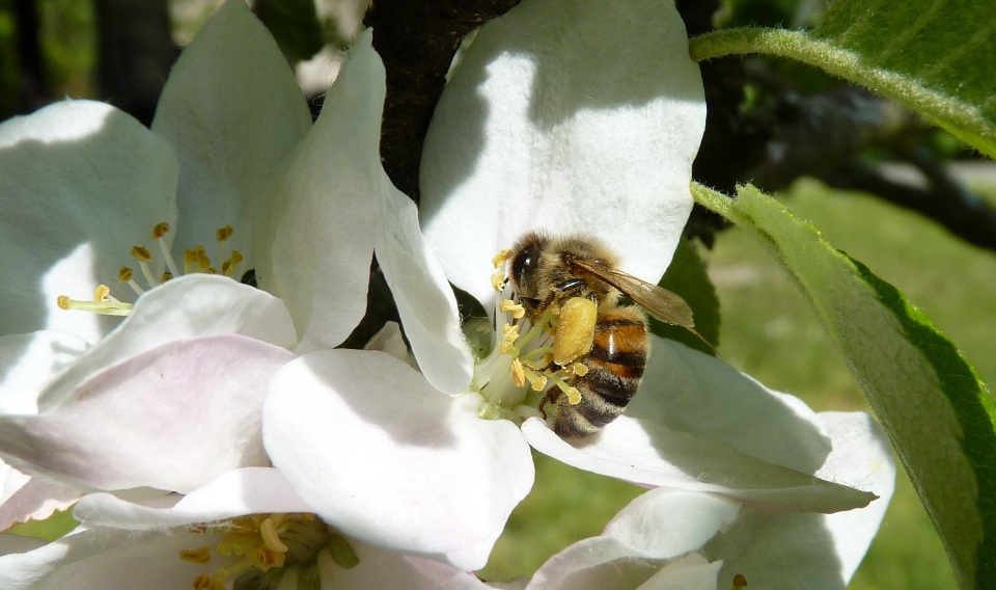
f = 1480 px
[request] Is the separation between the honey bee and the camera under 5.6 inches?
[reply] Yes.
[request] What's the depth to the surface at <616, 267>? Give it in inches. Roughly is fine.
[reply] 4
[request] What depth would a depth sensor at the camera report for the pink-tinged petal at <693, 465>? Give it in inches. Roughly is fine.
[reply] 3
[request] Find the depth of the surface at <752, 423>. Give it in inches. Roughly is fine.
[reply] 4
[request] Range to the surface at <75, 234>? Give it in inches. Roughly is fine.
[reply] 4
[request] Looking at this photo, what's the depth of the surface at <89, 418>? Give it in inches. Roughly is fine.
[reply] 3
